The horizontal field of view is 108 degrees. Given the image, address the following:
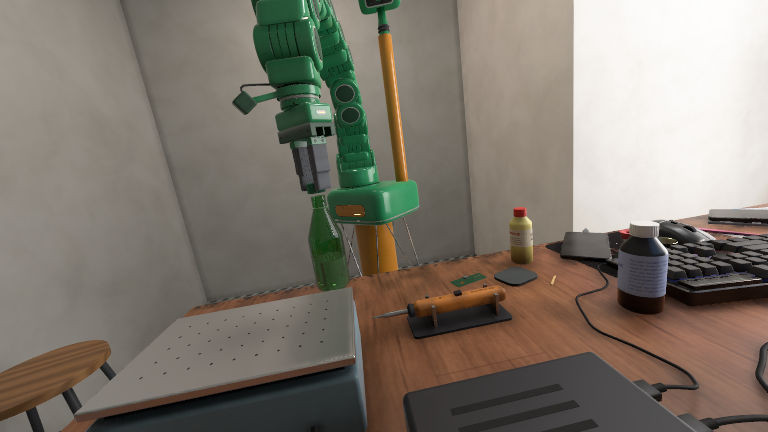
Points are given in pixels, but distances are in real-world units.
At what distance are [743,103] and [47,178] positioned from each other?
325.8 cm

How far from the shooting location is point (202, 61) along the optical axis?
2002mm

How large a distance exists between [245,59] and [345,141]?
156.1 cm

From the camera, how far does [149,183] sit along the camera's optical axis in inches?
73.97

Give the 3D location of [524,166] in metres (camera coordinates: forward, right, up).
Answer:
(1.644, 0.827, 0.291)

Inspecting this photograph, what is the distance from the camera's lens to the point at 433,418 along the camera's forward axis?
0.609ft

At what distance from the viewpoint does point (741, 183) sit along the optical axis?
1.429 meters

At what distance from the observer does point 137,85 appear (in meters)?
1.914

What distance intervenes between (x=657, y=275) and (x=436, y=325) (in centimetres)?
25.6

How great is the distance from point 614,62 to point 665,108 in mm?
351

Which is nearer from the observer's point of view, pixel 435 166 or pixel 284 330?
pixel 284 330

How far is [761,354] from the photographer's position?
0.253 m

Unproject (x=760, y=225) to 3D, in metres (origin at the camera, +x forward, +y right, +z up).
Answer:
(0.526, 0.709, -0.018)

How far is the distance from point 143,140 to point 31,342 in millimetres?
1303

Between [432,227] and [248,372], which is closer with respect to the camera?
[248,372]

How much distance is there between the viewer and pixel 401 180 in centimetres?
114.1

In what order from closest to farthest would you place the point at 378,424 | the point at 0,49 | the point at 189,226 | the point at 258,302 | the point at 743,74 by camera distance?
the point at 378,424
the point at 258,302
the point at 0,49
the point at 743,74
the point at 189,226

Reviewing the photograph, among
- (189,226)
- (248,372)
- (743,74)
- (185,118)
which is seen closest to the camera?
(248,372)

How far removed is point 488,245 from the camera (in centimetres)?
226.7

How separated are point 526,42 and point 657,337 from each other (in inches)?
64.11

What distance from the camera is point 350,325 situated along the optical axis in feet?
0.841

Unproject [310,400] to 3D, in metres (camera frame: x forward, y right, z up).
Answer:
(0.215, -0.057, -0.142)

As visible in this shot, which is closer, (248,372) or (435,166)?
(248,372)
